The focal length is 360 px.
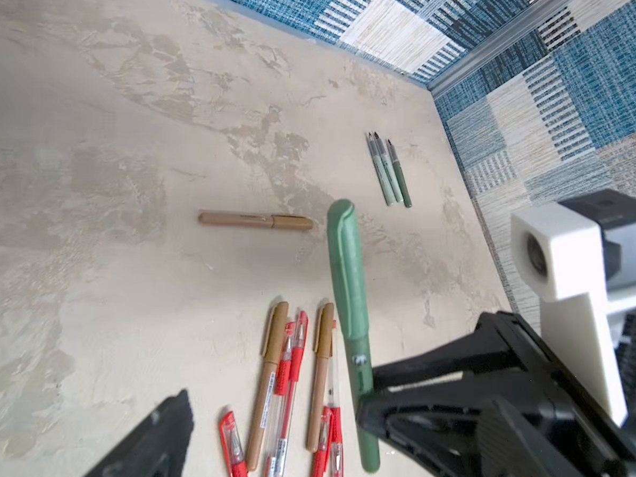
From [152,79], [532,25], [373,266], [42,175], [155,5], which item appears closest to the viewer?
[42,175]

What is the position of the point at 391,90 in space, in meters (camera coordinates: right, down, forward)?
(0.152, -0.289, 0.716)

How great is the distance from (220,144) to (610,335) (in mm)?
371

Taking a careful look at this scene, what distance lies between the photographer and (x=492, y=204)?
0.83 m

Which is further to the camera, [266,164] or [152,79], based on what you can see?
[266,164]

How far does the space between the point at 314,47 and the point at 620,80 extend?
0.58 meters

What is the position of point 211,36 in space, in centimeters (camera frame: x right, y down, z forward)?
(-13.3, -23.8, 44.1)

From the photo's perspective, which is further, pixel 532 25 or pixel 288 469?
pixel 532 25

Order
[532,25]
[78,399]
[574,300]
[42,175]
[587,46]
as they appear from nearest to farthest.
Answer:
1. [574,300]
2. [78,399]
3. [42,175]
4. [587,46]
5. [532,25]

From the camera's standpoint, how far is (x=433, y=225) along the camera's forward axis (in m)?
0.65

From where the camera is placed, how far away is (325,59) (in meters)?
0.59

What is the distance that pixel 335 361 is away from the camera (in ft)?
1.34

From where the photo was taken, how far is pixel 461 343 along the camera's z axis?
19.1cm

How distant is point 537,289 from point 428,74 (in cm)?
82.0

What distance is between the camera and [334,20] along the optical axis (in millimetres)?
611

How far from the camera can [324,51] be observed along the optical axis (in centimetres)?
59.6

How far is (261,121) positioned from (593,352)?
0.40 meters

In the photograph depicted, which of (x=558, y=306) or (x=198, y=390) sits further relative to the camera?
(x=198, y=390)

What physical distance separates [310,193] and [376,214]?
0.427 feet

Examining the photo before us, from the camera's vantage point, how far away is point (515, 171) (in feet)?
2.58

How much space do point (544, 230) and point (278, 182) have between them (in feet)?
1.11

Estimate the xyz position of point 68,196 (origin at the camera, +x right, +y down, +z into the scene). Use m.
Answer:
(-0.198, -0.032, 0.293)

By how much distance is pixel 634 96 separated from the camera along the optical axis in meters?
0.62
